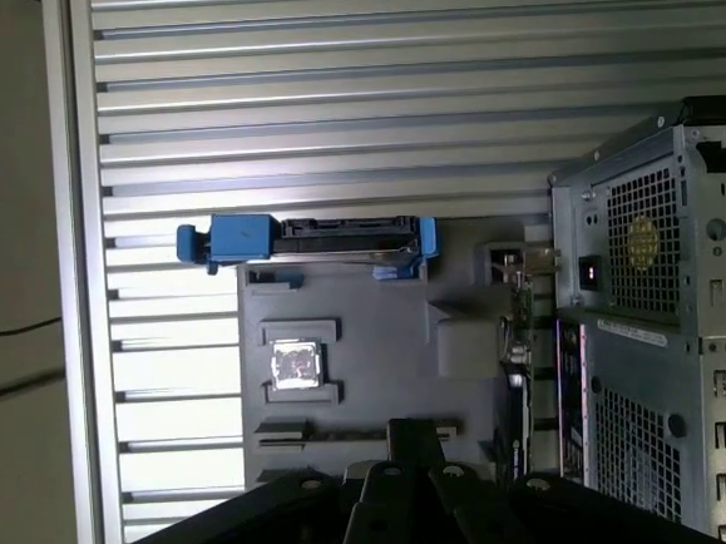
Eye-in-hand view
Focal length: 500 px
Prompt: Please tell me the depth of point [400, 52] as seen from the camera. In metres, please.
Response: 0.378 m.

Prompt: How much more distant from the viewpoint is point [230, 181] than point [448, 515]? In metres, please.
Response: 0.288 m.

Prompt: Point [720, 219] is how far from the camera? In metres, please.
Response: 0.202 m.

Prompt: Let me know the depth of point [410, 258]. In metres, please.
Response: 0.254 m.

